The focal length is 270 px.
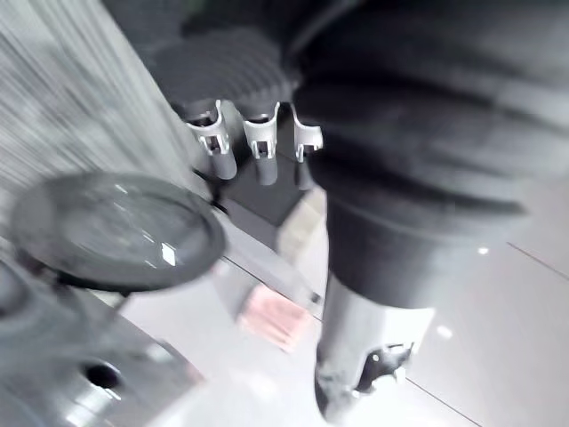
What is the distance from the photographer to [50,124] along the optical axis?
759 mm

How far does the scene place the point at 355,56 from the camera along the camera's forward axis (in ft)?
0.25

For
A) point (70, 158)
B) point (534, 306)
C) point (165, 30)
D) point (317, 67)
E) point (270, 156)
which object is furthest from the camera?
point (534, 306)

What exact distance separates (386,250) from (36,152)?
1.04 meters

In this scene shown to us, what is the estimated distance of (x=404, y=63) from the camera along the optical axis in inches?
2.77

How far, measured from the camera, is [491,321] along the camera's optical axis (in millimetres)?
1215

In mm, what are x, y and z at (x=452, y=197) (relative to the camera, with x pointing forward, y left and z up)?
(84, -50, 8)

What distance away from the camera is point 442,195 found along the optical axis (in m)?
0.08

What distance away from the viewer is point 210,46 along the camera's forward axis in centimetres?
6.3

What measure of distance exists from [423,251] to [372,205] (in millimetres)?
26

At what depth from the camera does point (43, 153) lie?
789 mm

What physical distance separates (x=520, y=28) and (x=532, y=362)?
1.62m

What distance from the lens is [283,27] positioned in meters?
0.06

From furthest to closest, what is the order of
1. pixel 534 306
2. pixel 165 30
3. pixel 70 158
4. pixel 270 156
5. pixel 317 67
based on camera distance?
1. pixel 534 306
2. pixel 70 158
3. pixel 270 156
4. pixel 317 67
5. pixel 165 30

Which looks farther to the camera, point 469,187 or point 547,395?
point 547,395

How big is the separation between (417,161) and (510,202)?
0.104ft

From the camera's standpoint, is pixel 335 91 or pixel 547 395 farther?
pixel 547 395

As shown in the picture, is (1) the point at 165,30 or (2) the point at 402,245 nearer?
(1) the point at 165,30

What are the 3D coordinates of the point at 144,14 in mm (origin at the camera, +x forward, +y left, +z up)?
(65, 36, 51)

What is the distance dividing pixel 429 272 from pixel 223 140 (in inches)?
5.39

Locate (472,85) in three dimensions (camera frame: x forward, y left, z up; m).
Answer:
(0.067, -0.045, 0.034)

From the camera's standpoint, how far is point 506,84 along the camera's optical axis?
0.07 m

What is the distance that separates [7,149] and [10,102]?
13.1 centimetres
